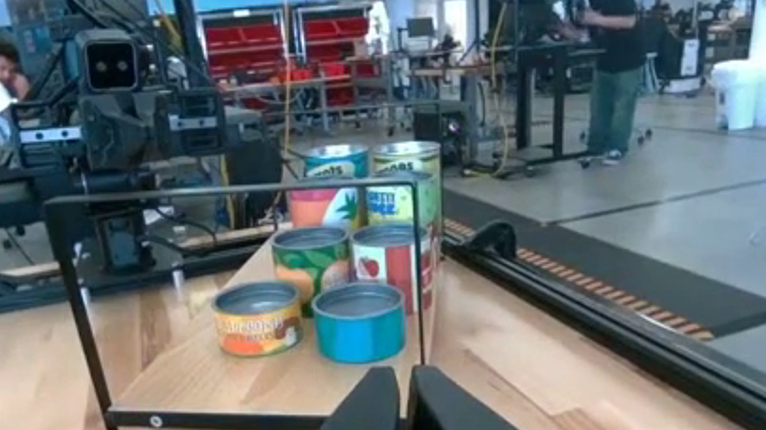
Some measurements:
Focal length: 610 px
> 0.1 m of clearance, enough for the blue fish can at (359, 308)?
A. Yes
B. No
A. Yes
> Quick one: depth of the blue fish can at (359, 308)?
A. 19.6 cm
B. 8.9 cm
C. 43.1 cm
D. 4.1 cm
C. 43.1 cm
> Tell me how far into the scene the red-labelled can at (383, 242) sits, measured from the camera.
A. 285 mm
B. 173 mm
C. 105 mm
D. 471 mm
D. 471 mm
